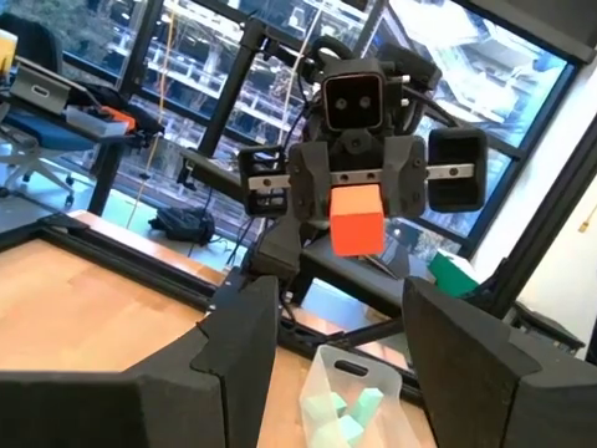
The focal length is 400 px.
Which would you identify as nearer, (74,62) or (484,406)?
(484,406)

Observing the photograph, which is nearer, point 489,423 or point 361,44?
point 489,423

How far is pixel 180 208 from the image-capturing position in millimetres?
3186

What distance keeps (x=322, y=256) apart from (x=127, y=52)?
306.6 centimetres

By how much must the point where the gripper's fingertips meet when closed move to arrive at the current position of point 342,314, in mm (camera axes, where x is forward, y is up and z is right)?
(1593, -362, 176)

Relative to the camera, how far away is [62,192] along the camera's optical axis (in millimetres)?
2926

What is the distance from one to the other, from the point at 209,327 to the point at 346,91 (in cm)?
27.1

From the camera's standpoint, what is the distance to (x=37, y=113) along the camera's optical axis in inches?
70.79

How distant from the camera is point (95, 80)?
132.03 inches

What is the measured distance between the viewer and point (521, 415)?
0.055m

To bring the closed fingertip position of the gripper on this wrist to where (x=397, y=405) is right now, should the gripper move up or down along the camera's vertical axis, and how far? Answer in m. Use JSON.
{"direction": "down", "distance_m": 0.250}

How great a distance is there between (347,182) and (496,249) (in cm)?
332.8

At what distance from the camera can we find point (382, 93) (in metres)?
0.308

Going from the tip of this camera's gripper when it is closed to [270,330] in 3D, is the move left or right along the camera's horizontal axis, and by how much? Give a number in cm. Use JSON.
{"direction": "left", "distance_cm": 1.8}

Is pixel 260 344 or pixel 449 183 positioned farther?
pixel 449 183

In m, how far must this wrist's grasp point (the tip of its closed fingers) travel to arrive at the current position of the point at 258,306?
0.031

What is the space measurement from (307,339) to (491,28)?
337.2 centimetres

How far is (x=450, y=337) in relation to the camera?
7.4 cm

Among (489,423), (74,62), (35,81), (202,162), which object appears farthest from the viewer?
(74,62)

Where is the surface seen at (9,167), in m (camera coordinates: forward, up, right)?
(2.845, 0.400, -2.046)

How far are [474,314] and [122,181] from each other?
352.5 cm

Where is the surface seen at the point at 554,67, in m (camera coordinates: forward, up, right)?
(3.187, 1.251, 2.050)

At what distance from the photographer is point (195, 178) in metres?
1.143

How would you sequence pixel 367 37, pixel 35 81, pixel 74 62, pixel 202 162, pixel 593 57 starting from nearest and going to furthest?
pixel 367 37 → pixel 202 162 → pixel 35 81 → pixel 593 57 → pixel 74 62

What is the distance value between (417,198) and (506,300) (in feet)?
1.450

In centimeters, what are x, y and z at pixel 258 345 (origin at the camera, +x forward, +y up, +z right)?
(8.1, -2.4, -0.8)

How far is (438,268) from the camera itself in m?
3.209
